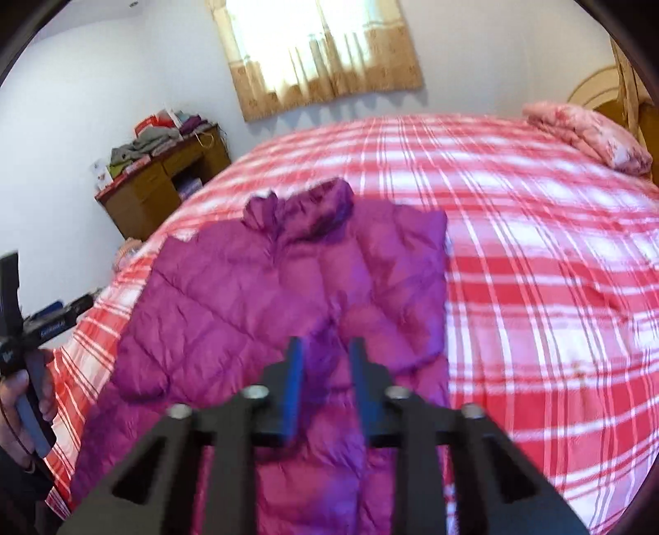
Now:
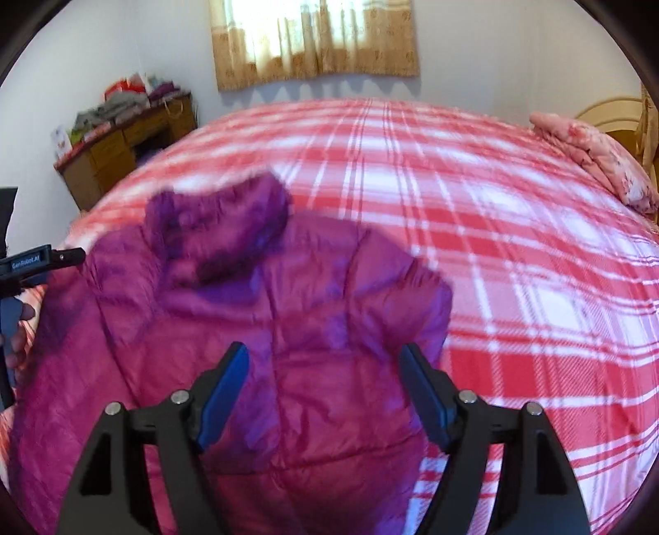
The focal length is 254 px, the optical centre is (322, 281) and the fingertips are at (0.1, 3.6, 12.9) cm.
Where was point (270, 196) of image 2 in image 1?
[343, 192]
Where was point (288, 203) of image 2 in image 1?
[354, 198]
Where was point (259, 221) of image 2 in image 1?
[334, 210]
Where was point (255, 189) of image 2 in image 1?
[331, 189]
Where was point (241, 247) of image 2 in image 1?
[321, 229]
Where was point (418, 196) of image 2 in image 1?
[429, 188]
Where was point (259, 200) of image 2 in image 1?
[335, 195]
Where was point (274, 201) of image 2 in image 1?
[346, 196]
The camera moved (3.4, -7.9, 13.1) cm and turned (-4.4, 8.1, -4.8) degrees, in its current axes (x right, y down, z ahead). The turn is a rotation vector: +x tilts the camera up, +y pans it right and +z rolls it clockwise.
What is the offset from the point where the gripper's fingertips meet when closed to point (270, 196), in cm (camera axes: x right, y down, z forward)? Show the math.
In image 1: (343, 192)
Lens distortion: too large to triangulate
Depth by eye ≈ 18.1 cm
Right of the camera ≈ -3.9 cm
Down from the camera ≈ -6.5 cm
From the fingertips = (right, down, depth) - fingertips = (-3.9, -6.5, 18.1) - (0.1, 3.6, 12.9) = (-4.0, -10.1, 5.2) cm
Between the fingers? no
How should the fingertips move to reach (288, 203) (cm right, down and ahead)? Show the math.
In image 1: (354, 198)
Lens distortion: too large to triangulate
Depth by eye ≈ 20.1 cm
Right of the camera ≈ -2.8 cm
Down from the camera ≈ -6.5 cm
From the fingertips = (right, down, depth) - fingertips = (-2.8, -6.5, 20.1) - (0.1, 3.6, 12.9) = (-2.9, -10.1, 7.2) cm
Between the fingers? no
